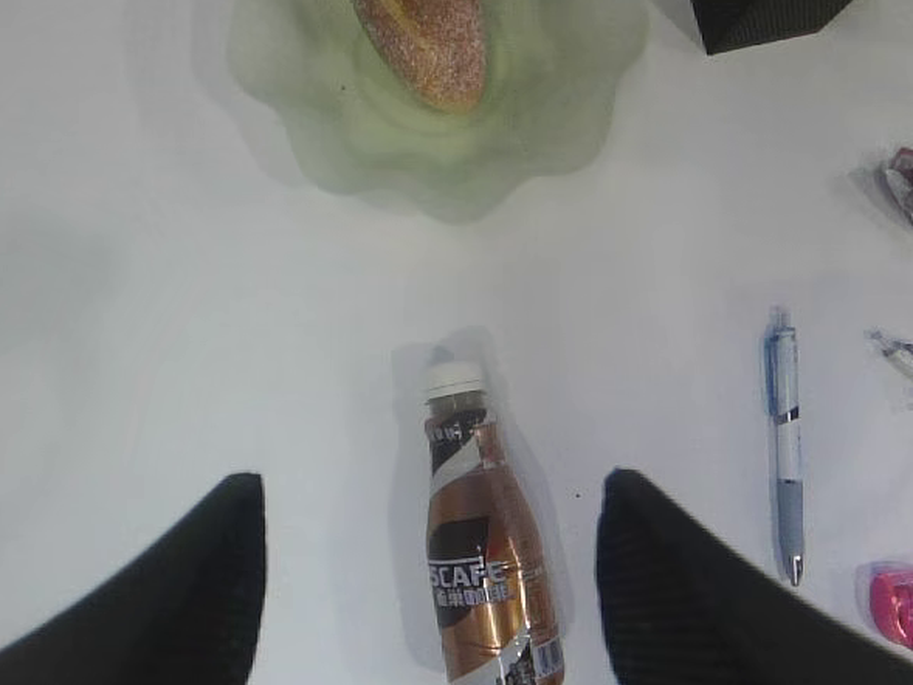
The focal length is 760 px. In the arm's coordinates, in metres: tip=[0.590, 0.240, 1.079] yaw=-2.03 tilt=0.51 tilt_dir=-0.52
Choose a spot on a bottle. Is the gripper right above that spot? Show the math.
Bottle: pixel (490, 591)
Going straight down, the gripper lands at: (403, 462)
Gap right in the image ≈ 0.040 m
Gap up in the image ≈ -0.057 m
Image right, in the arm's axes = (cos(yaw), sin(yaw)) = (cos(-2.03), sin(-2.03)) = (-0.443, -0.896)
Image up, in the arm's axes = (-sin(yaw), cos(yaw)) = (0.896, -0.443)
Move = gap right * image right + gap up * image up = 0.040 * (-0.443, -0.896) + (-0.057) * (0.896, -0.443) = (-0.069, -0.011) m
Goal = tip + move = (0.590, 0.240) + (-0.069, -0.011) = (0.521, 0.229) m
Distance to move = sqrt((-0.069)^2 + (-0.011)^2) = 0.070 m
Lined up (within 0.02 m)? 0.070 >= 0.02, so no
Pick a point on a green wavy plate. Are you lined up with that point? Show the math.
Green wavy plate: pixel (566, 36)
Going straight down, the gripper lands at: (403, 462)
Gap right in the image ≈ 0.091 m
Gap up in the image ≈ 0.242 m
Image right, in the arm's axes = (cos(yaw), sin(yaw)) = (cos(-2.03), sin(-2.03)) = (-0.443, -0.896)
Image up, in the arm's axes = (-sin(yaw), cos(yaw)) = (0.896, -0.443)
Move = gap right * image right + gap up * image up = 0.091 * (-0.443, -0.896) + 0.242 * (0.896, -0.443) = (0.177, -0.189) m
Goal = tip + move = (0.590, 0.240) + (0.177, -0.189) = (0.767, 0.051) m
Distance to move = sqrt(0.177^2 + (-0.189)^2) = 0.259 m
Lined up (within 0.02 m)? 0.259 >= 0.02, so no
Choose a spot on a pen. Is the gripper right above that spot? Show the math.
Pen: pixel (783, 357)
Going straight down, the gripper lands at: (403, 462)
Gap right in the image ≈ 0.210 m
Gap up in the image ≈ 0.059 m
Image right, in the arm's axes = (cos(yaw), sin(yaw)) = (cos(-2.03), sin(-2.03)) = (-0.443, -0.896)
Image up, in the arm's axes = (-sin(yaw), cos(yaw)) = (0.896, -0.443)
Move = gap right * image right + gap up * image up = 0.210 * (-0.443, -0.896) + 0.059 * (0.896, -0.443) = (-0.040, -0.214) m
Goal = tip + move = (0.590, 0.240) + (-0.040, -0.214) = (0.550, 0.026) m
Distance to move = sqrt((-0.040)^2 + (-0.214)^2) = 0.218 m
Lined up (within 0.02 m)? 0.218 >= 0.02, so no
